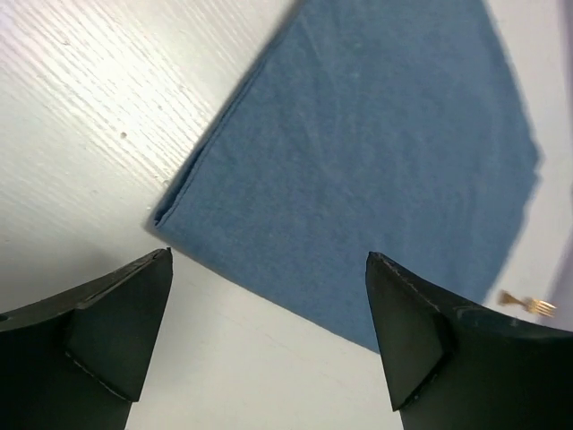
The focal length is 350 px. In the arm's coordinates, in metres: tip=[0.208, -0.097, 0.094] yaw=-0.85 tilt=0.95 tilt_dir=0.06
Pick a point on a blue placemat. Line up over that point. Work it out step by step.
Blue placemat: pixel (374, 133)
Spot straight below the gripper: (183, 226)
Error right in the picture: about 0.172 m
Error up in the picture: about 0.059 m
Picture right, in the arm's axes = (cos(yaw), sin(yaw)) = (cos(-0.85), sin(-0.85)) = (0.660, -0.751)
Picture up, in the arm's axes = (-sin(yaw), cos(yaw)) = (0.751, 0.660)
Move = error right * picture right + error up * picture up = 0.172 * (0.660, -0.751) + 0.059 * (0.751, 0.660) = (0.158, -0.090) m
Goal = tip + move = (0.208, -0.097) + (0.158, -0.090) = (0.366, -0.187) m
Distance to move = sqrt(0.158^2 + (-0.090)^2) = 0.182 m
Lined up to begin with (within 0.02 m)? 0.182 >= 0.02, so no
